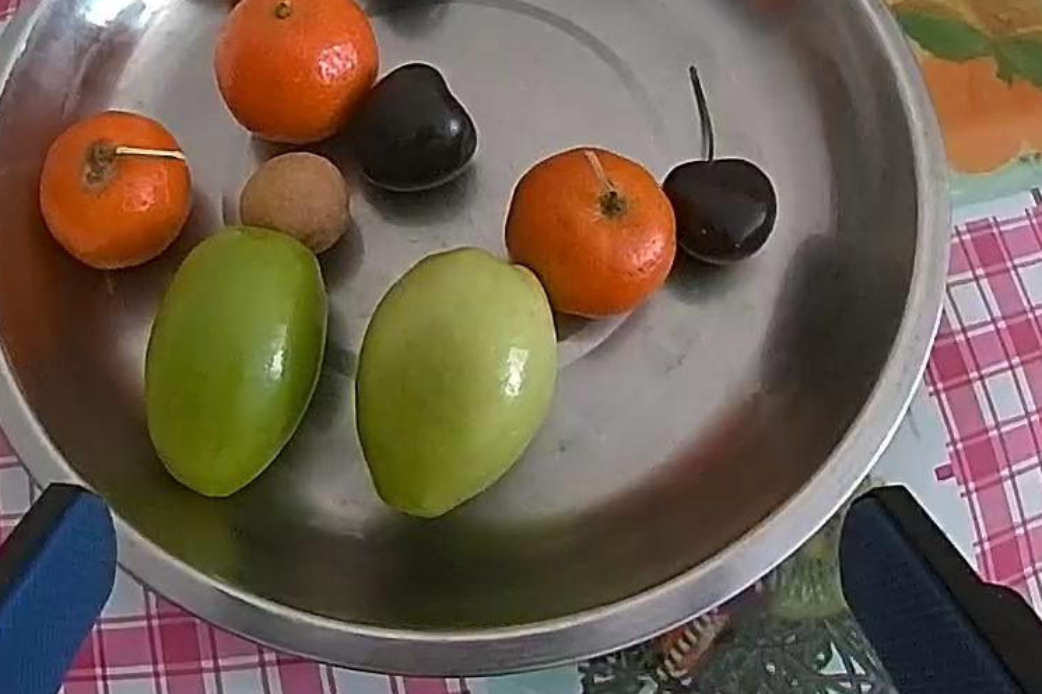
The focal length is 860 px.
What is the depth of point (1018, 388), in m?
0.190
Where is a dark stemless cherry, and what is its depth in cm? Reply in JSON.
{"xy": [410, 128], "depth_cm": 19.7}
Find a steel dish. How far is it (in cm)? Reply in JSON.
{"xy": [782, 518], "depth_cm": 14.9}
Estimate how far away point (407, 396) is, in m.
0.162
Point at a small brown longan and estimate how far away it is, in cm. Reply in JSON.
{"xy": [294, 200], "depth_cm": 19.0}
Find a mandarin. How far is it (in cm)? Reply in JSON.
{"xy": [589, 230], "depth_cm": 17.8}
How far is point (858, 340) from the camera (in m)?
0.176
